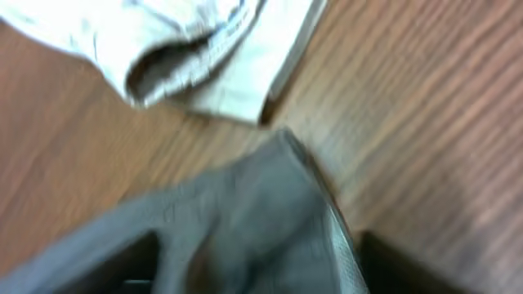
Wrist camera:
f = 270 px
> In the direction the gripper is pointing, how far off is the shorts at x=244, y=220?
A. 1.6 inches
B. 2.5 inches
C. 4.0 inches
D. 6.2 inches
B. 2.5 inches
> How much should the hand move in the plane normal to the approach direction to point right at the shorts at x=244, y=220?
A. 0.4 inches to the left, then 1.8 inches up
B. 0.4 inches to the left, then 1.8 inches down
B. 0.4 inches to the left, then 1.8 inches down
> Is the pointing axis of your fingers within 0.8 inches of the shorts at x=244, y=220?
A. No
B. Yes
A. No
